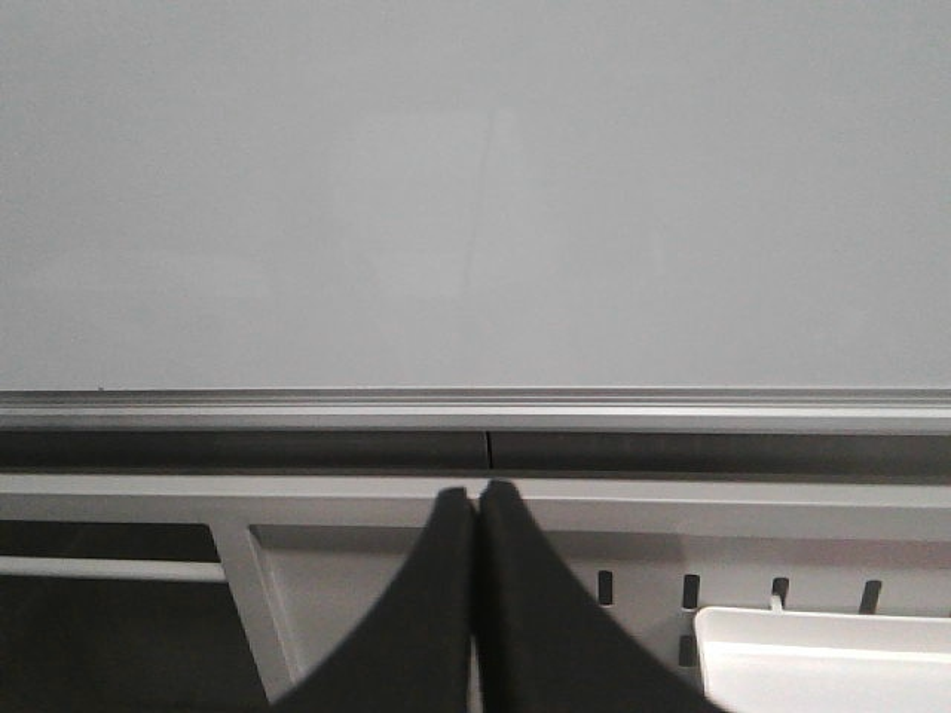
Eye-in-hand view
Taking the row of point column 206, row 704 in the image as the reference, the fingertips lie above it.
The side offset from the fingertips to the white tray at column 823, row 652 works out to 0.162 metres right.
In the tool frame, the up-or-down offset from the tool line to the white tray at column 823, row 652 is 0.186 metres down.
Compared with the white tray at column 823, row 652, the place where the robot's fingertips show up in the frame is higher.
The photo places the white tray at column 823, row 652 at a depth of 0.343 metres.
